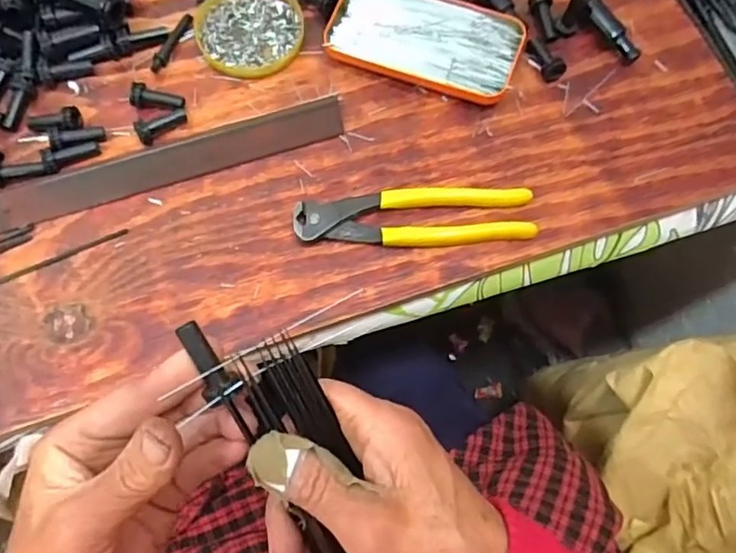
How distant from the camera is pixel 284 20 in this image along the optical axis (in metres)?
0.465

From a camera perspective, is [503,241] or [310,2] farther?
[310,2]

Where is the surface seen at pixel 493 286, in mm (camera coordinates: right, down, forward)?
(93, 8, 433)

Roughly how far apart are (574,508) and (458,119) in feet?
1.021

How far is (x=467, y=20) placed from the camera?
46.0 cm

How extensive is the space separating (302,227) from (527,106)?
0.652 ft

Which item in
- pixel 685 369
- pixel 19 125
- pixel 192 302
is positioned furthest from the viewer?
pixel 685 369

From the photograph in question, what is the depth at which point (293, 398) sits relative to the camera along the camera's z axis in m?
0.259

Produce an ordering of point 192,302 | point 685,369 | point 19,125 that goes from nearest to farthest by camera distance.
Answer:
point 192,302, point 19,125, point 685,369

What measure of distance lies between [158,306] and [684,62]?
1.461ft

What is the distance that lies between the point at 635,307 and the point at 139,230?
0.945 m

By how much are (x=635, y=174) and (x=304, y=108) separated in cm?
24.9

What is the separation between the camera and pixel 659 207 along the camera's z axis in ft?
1.422

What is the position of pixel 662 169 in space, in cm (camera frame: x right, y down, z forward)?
(21.8, -7.9, 43.6)

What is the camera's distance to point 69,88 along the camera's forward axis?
448 millimetres

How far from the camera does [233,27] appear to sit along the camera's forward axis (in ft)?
1.522

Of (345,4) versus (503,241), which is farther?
(345,4)

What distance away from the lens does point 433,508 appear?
235 millimetres

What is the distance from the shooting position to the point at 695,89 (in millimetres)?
460

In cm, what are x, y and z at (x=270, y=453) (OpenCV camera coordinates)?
(-4.1, 7.5, 24.6)

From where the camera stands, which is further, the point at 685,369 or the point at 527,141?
the point at 685,369

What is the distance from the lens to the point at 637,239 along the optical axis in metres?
0.447

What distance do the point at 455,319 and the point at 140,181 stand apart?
2.725ft
